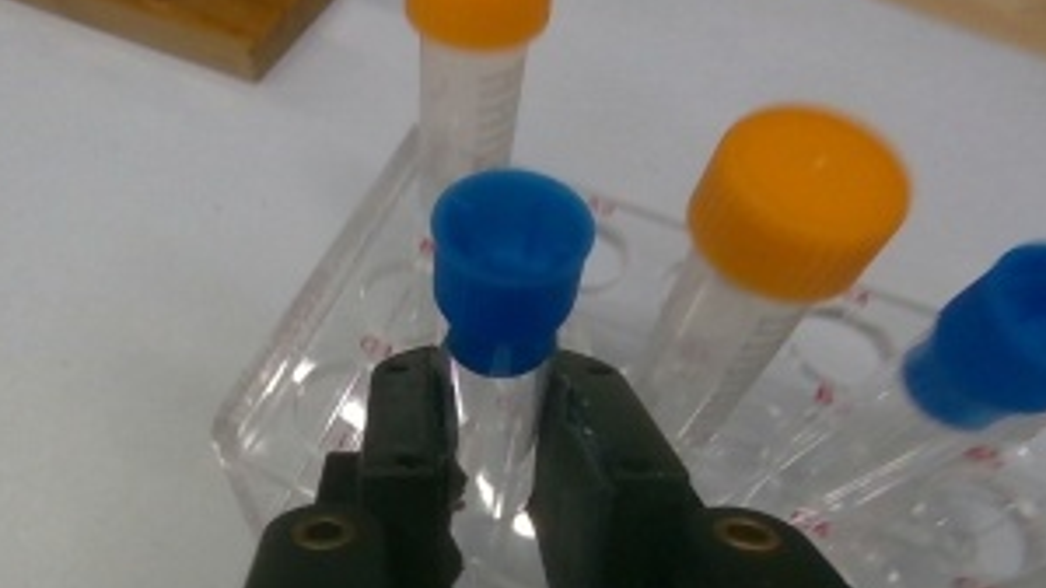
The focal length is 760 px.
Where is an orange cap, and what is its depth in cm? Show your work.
Location: (799, 204)
Edges: (755, 292), (842, 117)
Size in the image = √((842 - 755)² + (292 - 117)²) = 195 px
Actual size ≈ 2.1 cm
Distance = focal length · actual size / size in the image = 760 · 2.1 / 195 = 8.2 cm
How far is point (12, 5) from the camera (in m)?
0.286
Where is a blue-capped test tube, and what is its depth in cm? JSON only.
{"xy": [512, 222], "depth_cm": 7.1}
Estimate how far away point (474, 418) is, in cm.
8.7
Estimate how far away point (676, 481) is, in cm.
7.4
